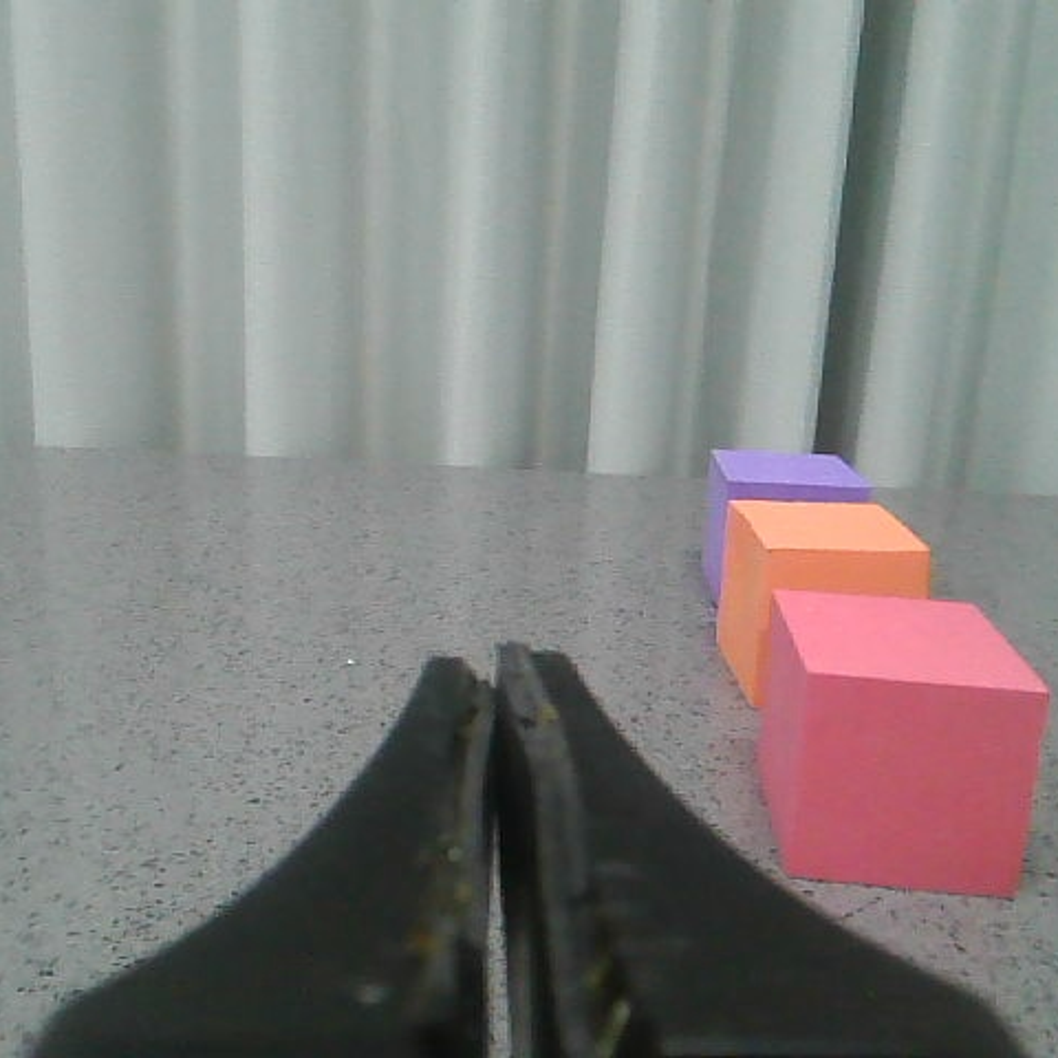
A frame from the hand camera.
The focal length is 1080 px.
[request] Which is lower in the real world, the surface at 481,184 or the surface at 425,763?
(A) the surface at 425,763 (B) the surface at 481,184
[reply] (A)
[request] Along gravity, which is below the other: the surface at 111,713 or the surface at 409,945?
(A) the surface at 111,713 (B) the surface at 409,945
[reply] (A)
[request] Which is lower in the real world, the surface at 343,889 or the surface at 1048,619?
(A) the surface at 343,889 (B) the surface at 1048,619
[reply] (B)
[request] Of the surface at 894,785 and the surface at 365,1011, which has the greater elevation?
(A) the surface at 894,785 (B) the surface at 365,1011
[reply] (B)
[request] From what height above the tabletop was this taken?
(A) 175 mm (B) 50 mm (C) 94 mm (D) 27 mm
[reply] (A)
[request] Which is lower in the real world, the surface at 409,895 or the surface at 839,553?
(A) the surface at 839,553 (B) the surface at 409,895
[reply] (A)
